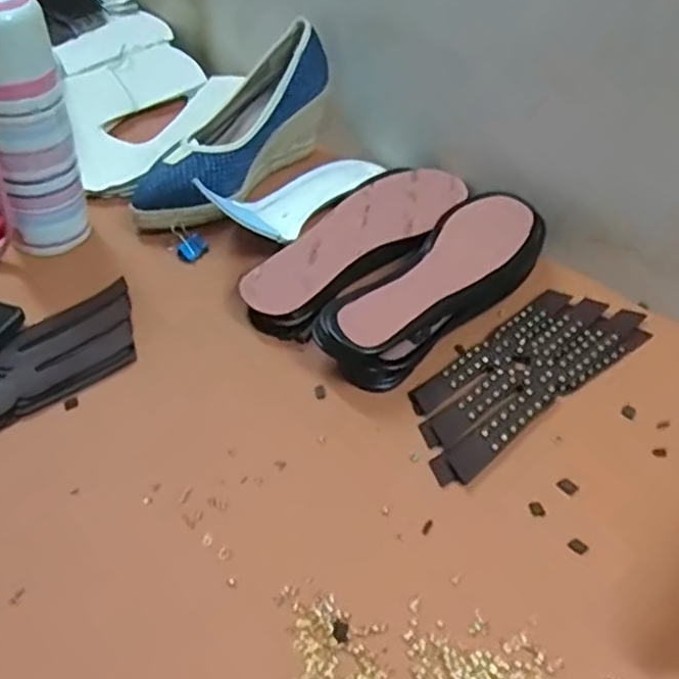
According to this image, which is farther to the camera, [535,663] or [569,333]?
[569,333]

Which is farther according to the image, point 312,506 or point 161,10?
point 161,10

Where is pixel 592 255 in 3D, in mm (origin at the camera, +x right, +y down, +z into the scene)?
(215, -72, 601)

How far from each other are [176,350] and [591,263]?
1.166 ft

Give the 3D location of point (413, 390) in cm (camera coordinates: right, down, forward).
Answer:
(5.2, 3.5, 50.7)

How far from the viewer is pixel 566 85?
53.1 cm

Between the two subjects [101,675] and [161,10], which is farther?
[161,10]

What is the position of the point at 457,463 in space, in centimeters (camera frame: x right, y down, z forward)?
(7.6, 7.9, 46.6)

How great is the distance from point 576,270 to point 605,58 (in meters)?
0.179

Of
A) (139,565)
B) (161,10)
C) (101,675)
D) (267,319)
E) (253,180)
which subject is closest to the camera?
(101,675)

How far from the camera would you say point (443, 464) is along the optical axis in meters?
0.466

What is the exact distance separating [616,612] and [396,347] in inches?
7.94

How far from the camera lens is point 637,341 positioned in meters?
0.550

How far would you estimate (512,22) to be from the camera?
0.530 m

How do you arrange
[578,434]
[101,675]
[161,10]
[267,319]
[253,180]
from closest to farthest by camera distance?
1. [101,675]
2. [578,434]
3. [267,319]
4. [253,180]
5. [161,10]

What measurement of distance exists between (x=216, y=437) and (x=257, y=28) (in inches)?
23.87

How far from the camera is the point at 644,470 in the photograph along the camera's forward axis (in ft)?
1.556

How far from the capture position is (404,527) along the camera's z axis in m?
0.435

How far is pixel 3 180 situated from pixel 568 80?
1.435 feet

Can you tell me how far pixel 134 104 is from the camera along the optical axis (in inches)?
28.62

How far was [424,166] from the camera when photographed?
651 mm

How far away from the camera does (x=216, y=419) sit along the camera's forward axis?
478 mm

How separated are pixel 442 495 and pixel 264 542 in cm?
11.4
